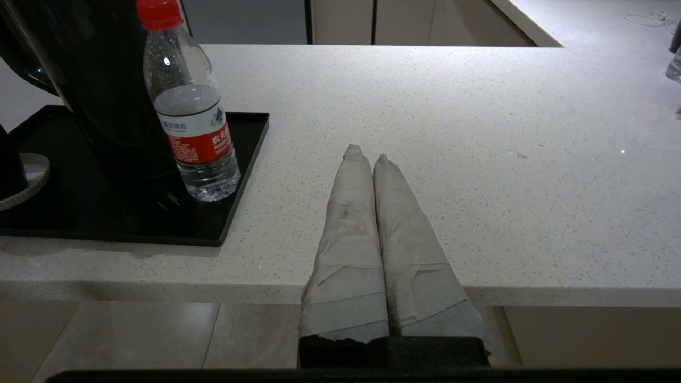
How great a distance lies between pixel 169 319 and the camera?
1130 mm

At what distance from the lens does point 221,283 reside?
13.08 inches

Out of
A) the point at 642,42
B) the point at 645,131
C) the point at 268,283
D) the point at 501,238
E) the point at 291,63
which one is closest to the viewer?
the point at 268,283

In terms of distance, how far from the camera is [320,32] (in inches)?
75.27

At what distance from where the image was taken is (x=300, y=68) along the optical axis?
675mm

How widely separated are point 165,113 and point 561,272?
16.48 inches

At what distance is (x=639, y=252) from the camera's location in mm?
359

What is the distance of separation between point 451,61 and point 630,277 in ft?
1.671

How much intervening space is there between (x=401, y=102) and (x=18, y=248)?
53.4cm

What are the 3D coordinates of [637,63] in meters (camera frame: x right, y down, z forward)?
(0.606, -0.266, 0.701)

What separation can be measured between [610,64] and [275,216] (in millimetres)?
751

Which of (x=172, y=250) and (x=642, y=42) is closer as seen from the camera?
(x=172, y=250)

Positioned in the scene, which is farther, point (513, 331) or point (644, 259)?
point (513, 331)

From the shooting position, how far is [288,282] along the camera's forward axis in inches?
13.14

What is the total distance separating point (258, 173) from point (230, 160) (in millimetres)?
60

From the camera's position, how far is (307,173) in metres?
0.448

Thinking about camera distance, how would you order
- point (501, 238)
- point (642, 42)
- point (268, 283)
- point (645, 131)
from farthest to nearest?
point (642, 42), point (645, 131), point (501, 238), point (268, 283)

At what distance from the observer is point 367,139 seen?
1.653 feet

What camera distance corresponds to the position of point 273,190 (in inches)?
16.72

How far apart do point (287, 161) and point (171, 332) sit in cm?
93.5

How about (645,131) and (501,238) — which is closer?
(501,238)

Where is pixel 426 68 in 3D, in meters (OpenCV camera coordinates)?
(0.165, -0.244, 0.675)

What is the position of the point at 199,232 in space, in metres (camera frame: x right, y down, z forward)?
(-0.155, 0.043, 0.373)
